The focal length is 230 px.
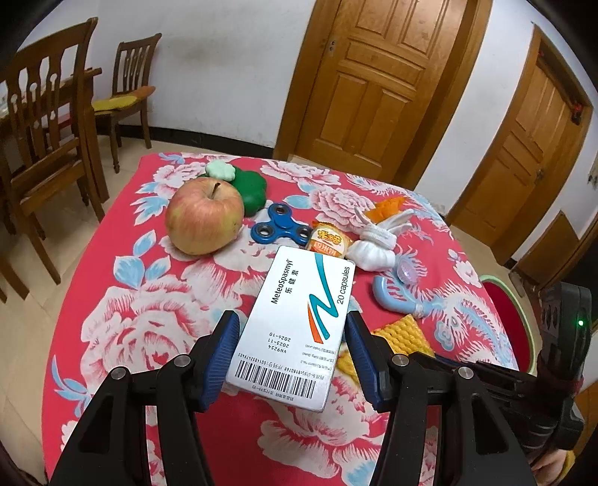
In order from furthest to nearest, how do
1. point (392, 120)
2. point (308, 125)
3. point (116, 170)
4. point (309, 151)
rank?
point (309, 151) > point (308, 125) > point (392, 120) > point (116, 170)

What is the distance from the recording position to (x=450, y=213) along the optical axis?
55.96 inches

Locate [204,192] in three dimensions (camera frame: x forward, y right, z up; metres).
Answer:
(0.182, -0.077, 0.054)

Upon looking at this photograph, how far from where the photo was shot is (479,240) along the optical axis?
5.569 feet

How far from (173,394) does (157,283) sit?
0.154m

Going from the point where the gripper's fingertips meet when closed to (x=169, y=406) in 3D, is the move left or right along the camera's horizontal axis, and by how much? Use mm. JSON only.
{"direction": "left", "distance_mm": 36}

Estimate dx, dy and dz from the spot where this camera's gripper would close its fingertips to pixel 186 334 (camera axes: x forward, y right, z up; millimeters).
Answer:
(30, -84, -28)

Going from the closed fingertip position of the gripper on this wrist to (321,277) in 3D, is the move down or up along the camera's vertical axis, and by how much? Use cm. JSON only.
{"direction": "up", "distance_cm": 2.2}

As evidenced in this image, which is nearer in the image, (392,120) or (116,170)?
(116,170)

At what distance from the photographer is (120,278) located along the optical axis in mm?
173

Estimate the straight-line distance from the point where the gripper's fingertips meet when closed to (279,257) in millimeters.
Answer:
35

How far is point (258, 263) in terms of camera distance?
223 millimetres

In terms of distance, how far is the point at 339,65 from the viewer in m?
1.139

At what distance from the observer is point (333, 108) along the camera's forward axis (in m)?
1.373

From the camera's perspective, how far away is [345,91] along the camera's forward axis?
4.138 ft

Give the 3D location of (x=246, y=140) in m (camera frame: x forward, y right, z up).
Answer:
(1.429, -0.324, 0.795)

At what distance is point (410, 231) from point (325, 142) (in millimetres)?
1466

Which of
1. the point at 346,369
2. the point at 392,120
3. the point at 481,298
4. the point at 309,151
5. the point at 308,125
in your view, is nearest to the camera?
the point at 346,369

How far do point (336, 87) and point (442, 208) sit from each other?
1.151 m

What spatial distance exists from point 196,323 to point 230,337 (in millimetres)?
89

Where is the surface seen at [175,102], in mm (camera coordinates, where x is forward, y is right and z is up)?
(1245, -867, 1113)

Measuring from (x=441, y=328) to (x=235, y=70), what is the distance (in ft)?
5.248

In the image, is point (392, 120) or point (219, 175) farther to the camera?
point (392, 120)

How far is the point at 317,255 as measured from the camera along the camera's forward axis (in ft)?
0.455

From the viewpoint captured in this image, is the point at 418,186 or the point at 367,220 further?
the point at 418,186

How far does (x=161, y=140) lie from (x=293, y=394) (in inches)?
79.74

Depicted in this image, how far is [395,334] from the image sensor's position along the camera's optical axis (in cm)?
18.4
